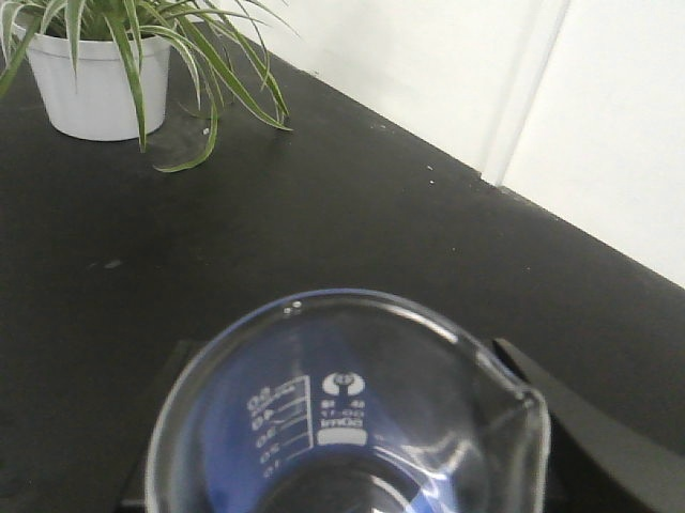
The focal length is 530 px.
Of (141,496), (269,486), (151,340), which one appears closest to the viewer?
(141,496)

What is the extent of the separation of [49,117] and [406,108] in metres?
0.498

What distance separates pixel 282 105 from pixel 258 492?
28.58 inches

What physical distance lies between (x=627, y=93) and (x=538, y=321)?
0.903ft

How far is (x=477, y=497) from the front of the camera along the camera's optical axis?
9.8 cm

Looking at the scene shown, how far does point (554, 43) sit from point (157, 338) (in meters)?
0.542

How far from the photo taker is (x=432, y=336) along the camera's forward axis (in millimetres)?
107

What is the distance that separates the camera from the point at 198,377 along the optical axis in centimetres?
10.0

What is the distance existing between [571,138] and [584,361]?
0.948ft

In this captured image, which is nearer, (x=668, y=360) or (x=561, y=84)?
(x=668, y=360)

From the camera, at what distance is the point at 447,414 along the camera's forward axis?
108 millimetres

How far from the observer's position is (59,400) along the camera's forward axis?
1.260ft

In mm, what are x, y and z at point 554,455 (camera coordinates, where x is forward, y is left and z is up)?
(90, -36, -36)

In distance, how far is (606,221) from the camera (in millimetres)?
651

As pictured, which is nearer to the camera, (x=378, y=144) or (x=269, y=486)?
(x=269, y=486)

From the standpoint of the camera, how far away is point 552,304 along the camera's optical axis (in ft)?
1.811

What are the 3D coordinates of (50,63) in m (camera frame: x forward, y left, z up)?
(0.602, 0.327, 0.199)

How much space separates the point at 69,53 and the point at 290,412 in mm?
604

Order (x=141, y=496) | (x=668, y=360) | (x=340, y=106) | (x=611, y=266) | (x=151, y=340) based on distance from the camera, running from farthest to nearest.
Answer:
(x=340, y=106), (x=611, y=266), (x=668, y=360), (x=151, y=340), (x=141, y=496)

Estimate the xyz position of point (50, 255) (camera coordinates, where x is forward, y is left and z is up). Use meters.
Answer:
(0.502, 0.273, -0.014)

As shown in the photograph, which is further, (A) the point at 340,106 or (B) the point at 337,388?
(A) the point at 340,106

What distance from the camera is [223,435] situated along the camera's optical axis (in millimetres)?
104

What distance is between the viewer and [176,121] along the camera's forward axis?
2.485 feet
